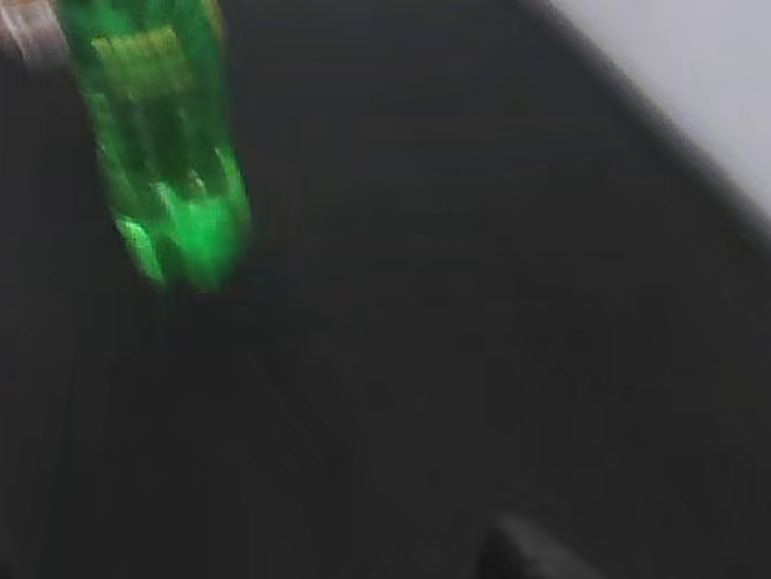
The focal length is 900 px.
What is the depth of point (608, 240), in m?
0.385
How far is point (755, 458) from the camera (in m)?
0.324
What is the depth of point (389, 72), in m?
0.460
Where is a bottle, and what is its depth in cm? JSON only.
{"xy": [147, 55], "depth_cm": 31.2}
